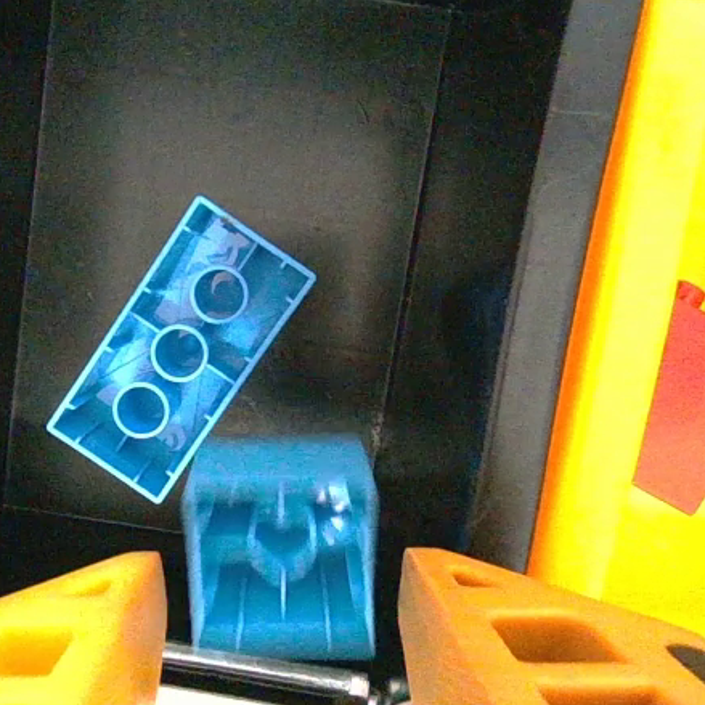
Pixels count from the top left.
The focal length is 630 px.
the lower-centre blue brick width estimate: 1.5 in
